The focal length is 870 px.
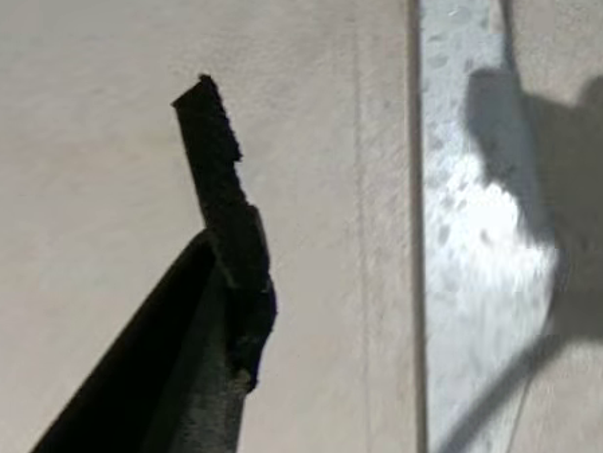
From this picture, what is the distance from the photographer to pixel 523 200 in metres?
0.180

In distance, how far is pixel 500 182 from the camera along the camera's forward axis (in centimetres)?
18.1

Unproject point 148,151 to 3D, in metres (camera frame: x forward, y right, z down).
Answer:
(0.216, -0.035, -0.018)

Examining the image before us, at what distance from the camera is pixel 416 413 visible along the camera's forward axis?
200 mm

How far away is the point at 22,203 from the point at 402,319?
0.338ft

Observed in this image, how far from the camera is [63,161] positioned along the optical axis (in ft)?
0.745

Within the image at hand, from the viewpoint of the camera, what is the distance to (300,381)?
0.211 metres

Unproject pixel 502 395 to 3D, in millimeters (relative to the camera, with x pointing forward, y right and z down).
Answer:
(190, 45, 38)

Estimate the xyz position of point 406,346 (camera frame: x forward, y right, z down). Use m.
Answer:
(0.198, 0.024, 0.028)

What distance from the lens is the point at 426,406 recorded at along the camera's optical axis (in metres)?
0.199

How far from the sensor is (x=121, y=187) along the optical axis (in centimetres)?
22.1

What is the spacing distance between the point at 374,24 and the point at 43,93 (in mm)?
87

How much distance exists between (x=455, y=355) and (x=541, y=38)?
0.073m

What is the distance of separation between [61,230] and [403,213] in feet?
0.298

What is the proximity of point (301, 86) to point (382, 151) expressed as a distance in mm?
23

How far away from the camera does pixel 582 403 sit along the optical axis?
0.183 metres

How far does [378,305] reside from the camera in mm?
199
